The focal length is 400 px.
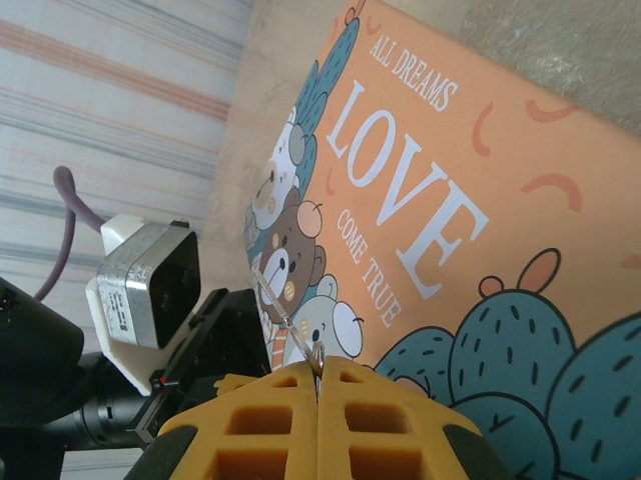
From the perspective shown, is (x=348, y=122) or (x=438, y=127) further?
(x=348, y=122)

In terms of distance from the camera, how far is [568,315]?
64mm

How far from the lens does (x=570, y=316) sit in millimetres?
64

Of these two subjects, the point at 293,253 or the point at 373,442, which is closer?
the point at 373,442

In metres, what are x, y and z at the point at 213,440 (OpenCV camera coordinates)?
(-0.016, 0.031, 0.060)

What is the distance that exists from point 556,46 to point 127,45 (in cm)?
64.2

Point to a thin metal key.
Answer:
(299,335)

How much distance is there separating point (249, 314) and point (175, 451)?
0.533 ft

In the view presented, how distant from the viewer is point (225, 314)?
221 mm

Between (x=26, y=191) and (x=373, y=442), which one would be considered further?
(x=26, y=191)

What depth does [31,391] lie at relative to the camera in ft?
0.631

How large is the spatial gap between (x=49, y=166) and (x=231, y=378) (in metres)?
0.575

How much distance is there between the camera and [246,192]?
0.469 meters

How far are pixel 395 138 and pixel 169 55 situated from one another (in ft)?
2.124

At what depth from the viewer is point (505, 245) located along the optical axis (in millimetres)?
77

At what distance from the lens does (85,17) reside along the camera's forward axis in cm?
58.1

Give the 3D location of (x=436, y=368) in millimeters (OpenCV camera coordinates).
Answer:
(25, 28, 84)

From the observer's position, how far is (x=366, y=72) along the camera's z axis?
0.139 m
